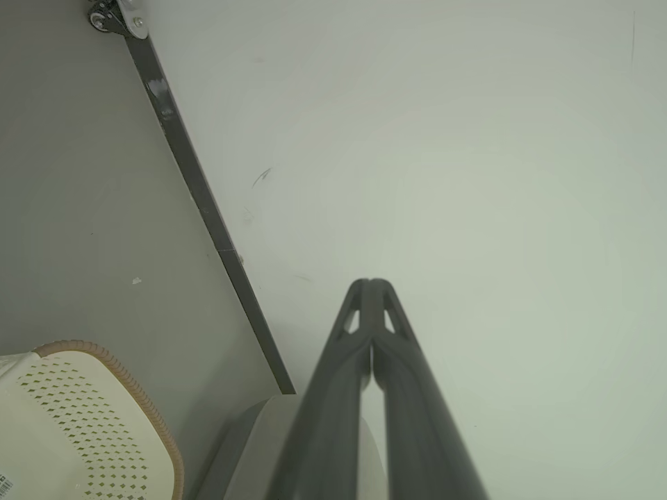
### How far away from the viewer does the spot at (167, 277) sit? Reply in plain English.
Roughly 68.1 cm from the viewpoint.

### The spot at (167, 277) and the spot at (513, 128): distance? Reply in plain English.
They're about 70.4 cm apart.

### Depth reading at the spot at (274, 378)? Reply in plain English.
It's roughly 103.8 cm from the lens.

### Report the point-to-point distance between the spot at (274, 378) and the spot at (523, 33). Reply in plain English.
It comes to 102.9 cm.

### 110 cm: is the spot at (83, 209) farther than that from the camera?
no

